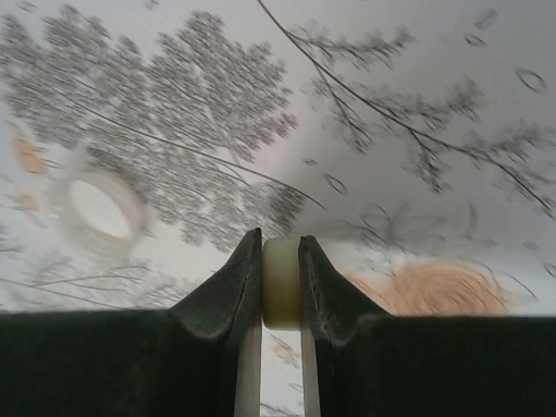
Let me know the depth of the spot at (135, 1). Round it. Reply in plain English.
The depth of the spot at (135, 1) is 0.13 metres.
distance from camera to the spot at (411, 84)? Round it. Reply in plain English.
From where the picture was taken, the spot at (411, 84) is about 0.12 metres away.
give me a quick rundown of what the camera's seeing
Two dark gripper fingers are closed around a small pale yellowish object at the bottom center. Behind them is a white surface printed with grey branches, leaves and some orange flower-like shapes. A round white item sits on the left, out of focus.
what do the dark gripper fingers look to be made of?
They look like black plastic or rubber.
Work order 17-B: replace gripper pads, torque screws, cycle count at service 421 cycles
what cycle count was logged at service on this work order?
The work order lists 421 cycles at service.
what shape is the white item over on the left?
Round, like a ring
